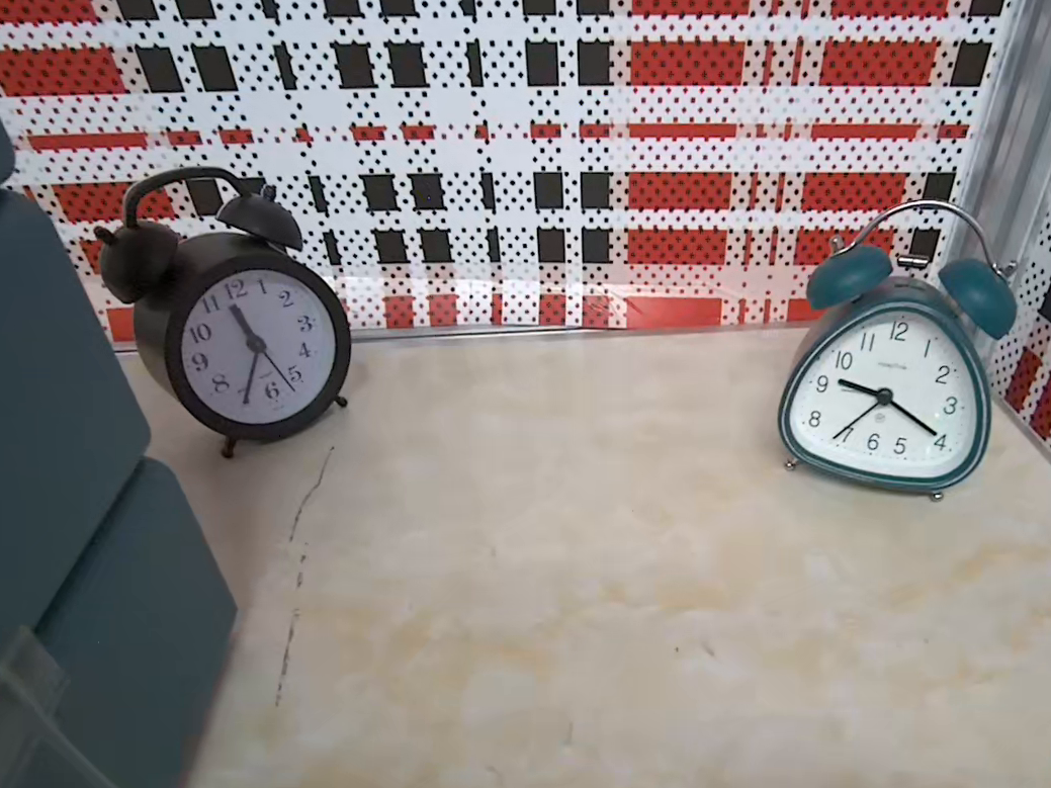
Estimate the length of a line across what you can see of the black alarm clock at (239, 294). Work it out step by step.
Actual span ≈ 8.0 cm
Edge pixels: (139, 350), (298, 262)
Apparent span = √((298 - 139)² + (350 - 262)²) = 182 px
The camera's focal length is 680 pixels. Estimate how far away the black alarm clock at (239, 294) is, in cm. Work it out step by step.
Depth = focal length × actual span / apparent span = 680 × 8.0 / 182 = 29.9 cm
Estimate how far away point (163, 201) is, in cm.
43.8
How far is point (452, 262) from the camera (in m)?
0.474
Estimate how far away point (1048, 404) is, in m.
0.430
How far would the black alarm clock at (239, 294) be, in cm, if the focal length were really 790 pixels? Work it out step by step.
Depth = focal length × actual span / apparent span = 790 × 8.0 / 182 = 34.7 cm
